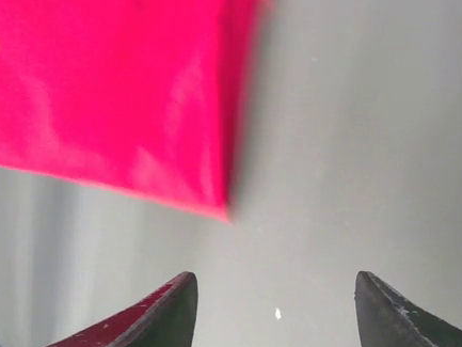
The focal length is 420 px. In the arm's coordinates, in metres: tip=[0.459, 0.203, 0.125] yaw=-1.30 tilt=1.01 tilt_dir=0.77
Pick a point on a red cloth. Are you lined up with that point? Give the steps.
Red cloth: pixel (109, 81)
Going straight down, the gripper lands at: (393, 257)
Gap right in the image ~ -0.209 m
Gap up in the image ~ 0.123 m
Image right, in the arm's axes = (cos(yaw), sin(yaw)) = (cos(-1.30), sin(-1.30)) = (0.267, -0.964)
Image up, in the arm's axes = (-sin(yaw), cos(yaw)) = (0.964, 0.267)
Move = gap right * image right + gap up * image up = -0.209 * (0.267, -0.964) + 0.123 * (0.964, 0.267) = (0.063, 0.234) m
New position = tip + move = (0.459, 0.203) + (0.063, 0.234) = (0.522, 0.437) m
Length of the move = sqrt(0.063**2 + 0.234**2) = 0.242 m
Lined up (within 0.02 m)? 0.242 >= 0.02, so no
